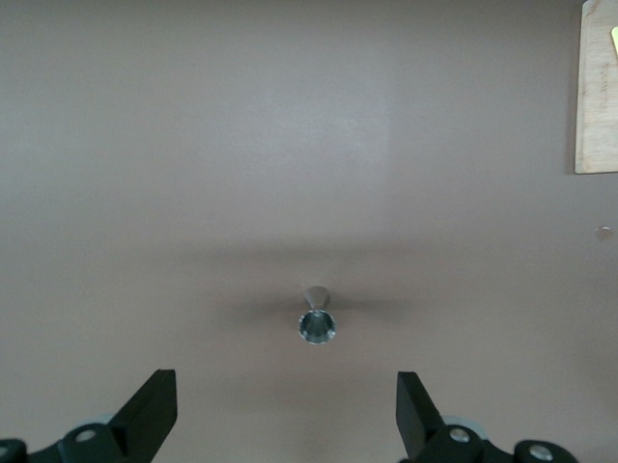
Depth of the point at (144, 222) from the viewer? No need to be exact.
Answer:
Approximately 0.58 metres.
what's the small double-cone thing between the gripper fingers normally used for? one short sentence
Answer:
It looks like a jigger, which is used to measure liquid when mixing drinks.
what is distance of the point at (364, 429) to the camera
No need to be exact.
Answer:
Approximately 0.64 metres.
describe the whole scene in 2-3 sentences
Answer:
A small, shiny silver double-cone cup sits on a plain greyish-beige surface, between and just beyond two black gripper fingers at the bottom of the frame. A pale wooden board is partly visible at the top right, with a bit of something yellow at the image edge. There's also a small round mark on the surface below the board, and the rest is empty.
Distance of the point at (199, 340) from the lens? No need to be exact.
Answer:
Approximately 0.61 metres.
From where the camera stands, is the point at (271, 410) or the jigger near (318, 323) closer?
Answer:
The jigger near (318, 323).
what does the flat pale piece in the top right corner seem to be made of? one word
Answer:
Wood
